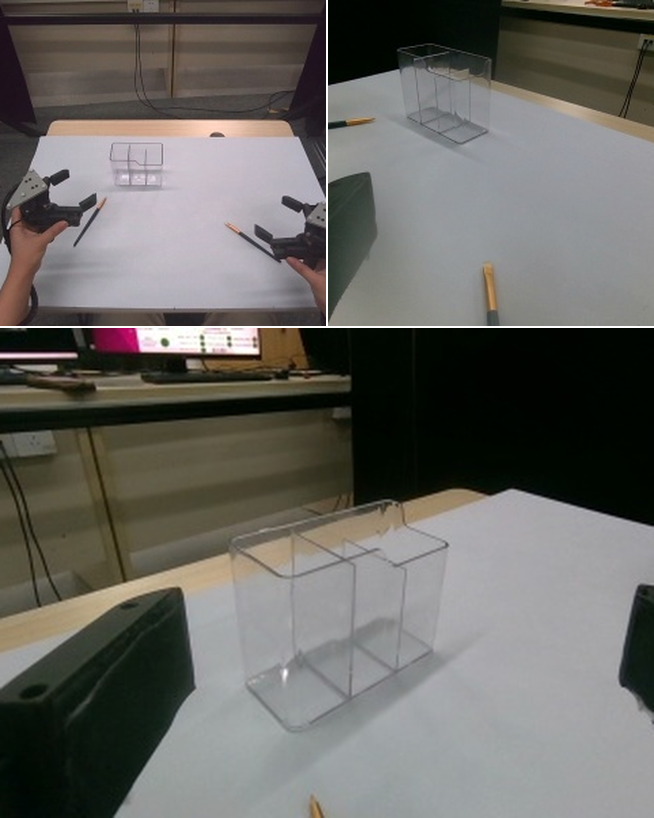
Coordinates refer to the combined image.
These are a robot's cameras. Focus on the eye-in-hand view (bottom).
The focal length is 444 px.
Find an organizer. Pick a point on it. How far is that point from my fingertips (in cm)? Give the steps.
Where the fingertips would meet: pixel (403, 598), depth ≈ 11.2 cm
Organizer: pixel (342, 609), depth ≈ 23.6 cm
Ahead = object depth - fingertip depth = 23.6 - 11.2 = 12.4 cm
Right of the fingertips ≈ -2.1 cm
Down from the fingertips ≈ 1.3 cm
Straight-line distance = √(ahead² + right² + down²) = √(12.4² + (-2.1)² + 1.3²) = 12.6 cm
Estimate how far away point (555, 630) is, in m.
0.352
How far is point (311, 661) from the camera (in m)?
0.233
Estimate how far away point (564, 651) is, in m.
0.328
